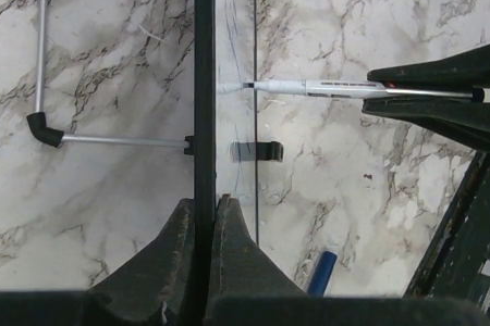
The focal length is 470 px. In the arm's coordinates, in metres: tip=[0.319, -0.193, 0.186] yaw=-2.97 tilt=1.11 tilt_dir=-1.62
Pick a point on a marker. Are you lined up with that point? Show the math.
Marker: at (306, 87)
Going straight down, the gripper lands at: (106, 223)
Gap right in the picture ≈ 0.089 m
Gap up in the picture ≈ 0.075 m
Picture right, in the arm's axes = (cos(yaw), sin(yaw)) = (cos(-2.97), sin(-2.97)) = (-0.985, -0.171)
Picture up, in the arm's axes = (-sin(yaw), cos(yaw)) = (0.171, -0.985)
Move = gap right × picture right + gap up × picture up = 0.089 × (-0.985, -0.171) + 0.075 × (0.171, -0.985) = (-0.075, -0.089) m
New position = tip + move = (0.319, -0.193) + (-0.075, -0.089) = (0.244, -0.282) m
Distance to move = √((-0.075)² + (-0.089)²) = 0.116 m
Lined up (within 0.02 m)? 0.116 ≥ 0.02, so no
